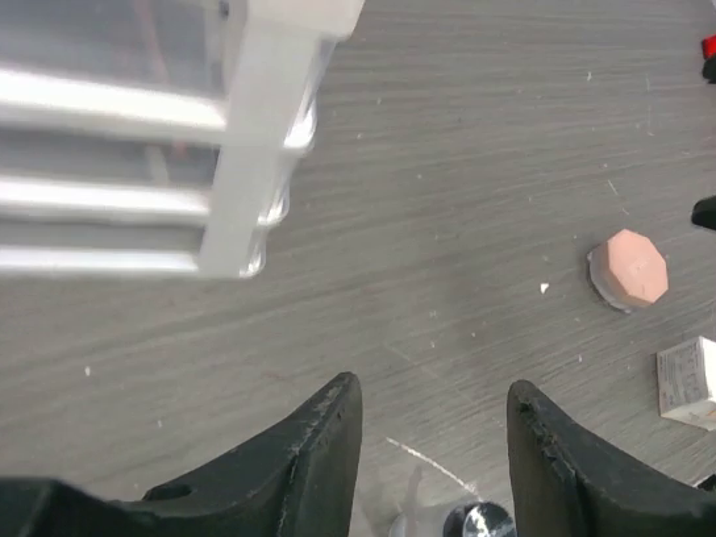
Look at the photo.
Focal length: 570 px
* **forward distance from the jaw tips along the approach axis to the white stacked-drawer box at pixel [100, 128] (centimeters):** 10.5
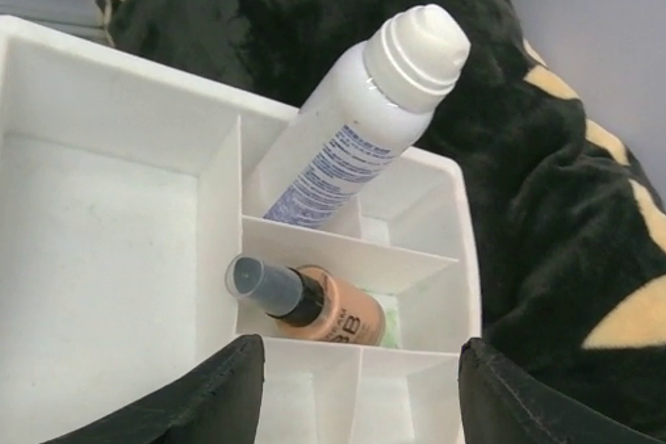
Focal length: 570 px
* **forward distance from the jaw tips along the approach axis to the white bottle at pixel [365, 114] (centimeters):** 9.8
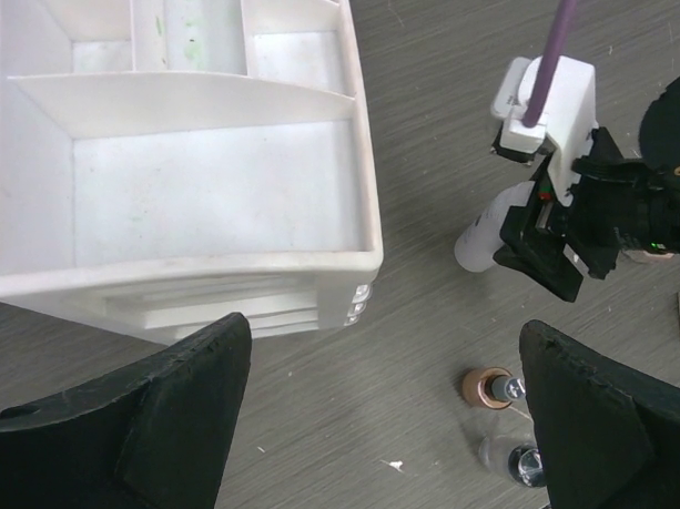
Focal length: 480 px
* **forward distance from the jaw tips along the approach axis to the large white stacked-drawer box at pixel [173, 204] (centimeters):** 11.1
